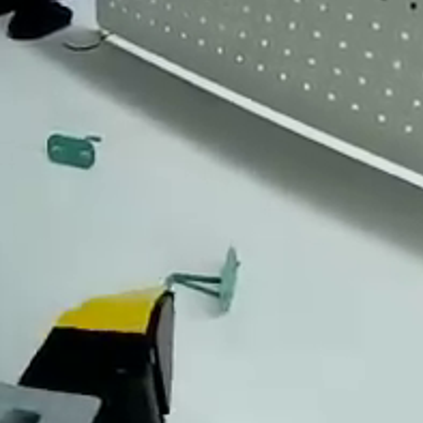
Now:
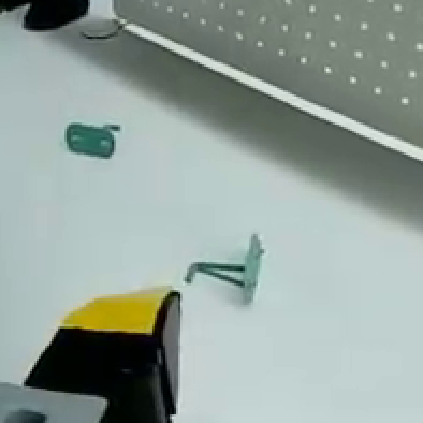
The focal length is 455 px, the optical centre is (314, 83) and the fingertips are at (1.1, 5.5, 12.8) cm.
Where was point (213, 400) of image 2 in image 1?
[202, 402]
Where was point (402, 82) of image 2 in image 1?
[379, 99]
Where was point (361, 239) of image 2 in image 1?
[337, 253]
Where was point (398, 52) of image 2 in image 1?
[375, 70]
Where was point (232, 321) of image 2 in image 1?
[212, 329]
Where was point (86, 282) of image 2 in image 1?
[66, 287]
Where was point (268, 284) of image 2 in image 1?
[245, 295]
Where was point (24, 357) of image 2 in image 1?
[5, 361]
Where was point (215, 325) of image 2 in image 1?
[197, 332]
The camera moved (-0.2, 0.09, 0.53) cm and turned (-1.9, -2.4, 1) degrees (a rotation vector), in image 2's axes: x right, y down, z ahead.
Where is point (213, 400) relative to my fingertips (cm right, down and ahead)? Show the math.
Same point in image 1: (202, 402)
Lens distortion: too large to triangulate
Depth by eye ≈ 18.4 cm
Right of the camera ≈ -5.1 cm
Down from the camera ≈ 16.0 cm
Offset = (right, down, depth) - fingertips = (-5.1, 16.0, 18.4) - (1.1, 5.5, 12.8) = (-6.2, 10.5, 5.6) cm
Is that point where the fingertips would close? no
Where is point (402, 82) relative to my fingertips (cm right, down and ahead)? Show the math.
Same point in image 1: (379, 99)
Lens distortion: small
With the camera's turn undone = (379, 99) rotated by (1.9, 2.4, -1) degrees = (399, 83)
Shift in x = 399 - 402 = -3 px, too small to triangulate
Depth by eye ≈ 38.3 cm
Right of the camera = (x - centre x) × depth / focal length = (402 - 314) × 38.3 / 455 = 7.4 cm
Down from the camera = (y - centre y) × depth / focal length = (82 - 83) × 38.3 / 455 = -0.1 cm
Offset = (right, down, depth) - fingertips = (7.4, -0.1, 38.3) - (1.1, 5.5, 12.8) = (6.3, -5.6, 25.5) cm
Is that point where the fingertips would close? no
